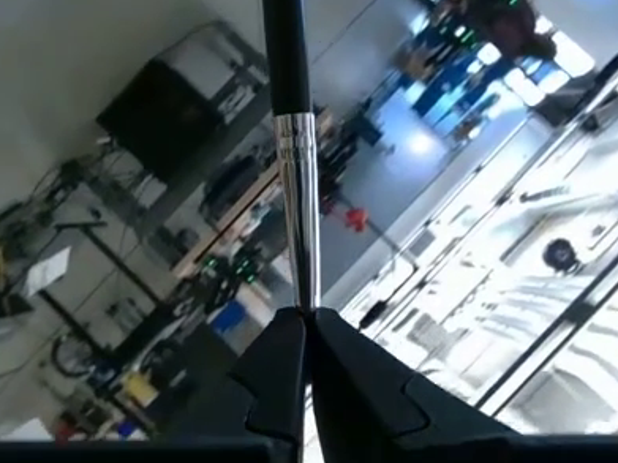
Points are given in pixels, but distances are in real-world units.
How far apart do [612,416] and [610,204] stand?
2.38 m

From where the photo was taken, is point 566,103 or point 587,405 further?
point 566,103

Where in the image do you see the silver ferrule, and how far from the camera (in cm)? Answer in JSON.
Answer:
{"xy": [304, 267], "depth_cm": 10.1}

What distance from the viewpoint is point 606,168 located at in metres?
4.37

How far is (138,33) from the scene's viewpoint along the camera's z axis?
231.5 centimetres

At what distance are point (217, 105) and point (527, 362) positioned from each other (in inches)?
80.11

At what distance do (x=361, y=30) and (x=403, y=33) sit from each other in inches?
13.00

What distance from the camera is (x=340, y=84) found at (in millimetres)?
4030

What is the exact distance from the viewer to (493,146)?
4.36 metres

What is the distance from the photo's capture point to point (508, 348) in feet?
11.95

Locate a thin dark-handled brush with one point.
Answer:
(291, 109)

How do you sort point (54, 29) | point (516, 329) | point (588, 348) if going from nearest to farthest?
point (54, 29) → point (588, 348) → point (516, 329)

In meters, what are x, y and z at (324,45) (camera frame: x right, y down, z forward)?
(0.108, -1.395, 3.909)

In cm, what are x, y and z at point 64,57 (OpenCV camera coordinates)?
(-99.5, -70.5, 202.0)

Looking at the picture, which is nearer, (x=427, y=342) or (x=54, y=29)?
(x=54, y=29)

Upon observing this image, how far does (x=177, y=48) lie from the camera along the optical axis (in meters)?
2.68

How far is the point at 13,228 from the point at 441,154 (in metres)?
3.16

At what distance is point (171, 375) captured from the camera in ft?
9.31

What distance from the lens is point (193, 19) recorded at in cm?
259.8
